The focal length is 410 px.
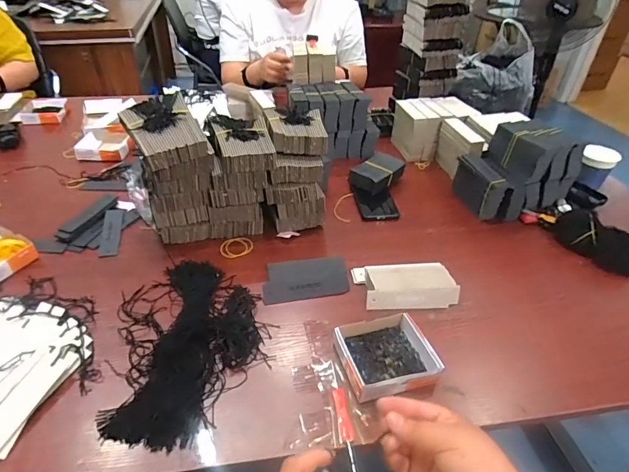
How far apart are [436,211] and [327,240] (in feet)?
0.830

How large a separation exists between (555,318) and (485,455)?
0.385 metres

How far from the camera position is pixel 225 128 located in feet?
2.272

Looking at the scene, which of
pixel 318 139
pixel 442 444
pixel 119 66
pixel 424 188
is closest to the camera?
pixel 442 444

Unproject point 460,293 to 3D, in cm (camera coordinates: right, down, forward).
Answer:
(23.0, 9.2, 65.4)

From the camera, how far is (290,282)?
641mm

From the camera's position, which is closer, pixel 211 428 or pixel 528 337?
pixel 211 428

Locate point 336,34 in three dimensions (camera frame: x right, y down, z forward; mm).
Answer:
(73, -680, 1380)

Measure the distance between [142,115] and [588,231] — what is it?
78.9 cm

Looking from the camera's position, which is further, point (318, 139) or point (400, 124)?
point (400, 124)

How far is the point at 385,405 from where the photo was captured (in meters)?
0.362

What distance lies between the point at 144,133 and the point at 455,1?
2.447ft

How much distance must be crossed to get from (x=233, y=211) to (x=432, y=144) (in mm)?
542

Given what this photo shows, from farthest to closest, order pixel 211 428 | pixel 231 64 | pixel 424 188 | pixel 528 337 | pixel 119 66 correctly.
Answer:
pixel 119 66
pixel 231 64
pixel 424 188
pixel 528 337
pixel 211 428

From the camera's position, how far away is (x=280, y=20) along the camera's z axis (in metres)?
1.333

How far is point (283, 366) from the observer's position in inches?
21.29

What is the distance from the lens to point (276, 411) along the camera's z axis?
1.616 feet

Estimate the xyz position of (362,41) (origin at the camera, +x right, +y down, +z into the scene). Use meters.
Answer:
(0.164, -0.668, 1.406)

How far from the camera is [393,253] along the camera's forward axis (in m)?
0.749

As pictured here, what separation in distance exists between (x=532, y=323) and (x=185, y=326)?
1.669 ft

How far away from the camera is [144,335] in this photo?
1.874ft

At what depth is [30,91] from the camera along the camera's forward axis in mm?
1643

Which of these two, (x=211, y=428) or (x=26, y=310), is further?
(x=26, y=310)
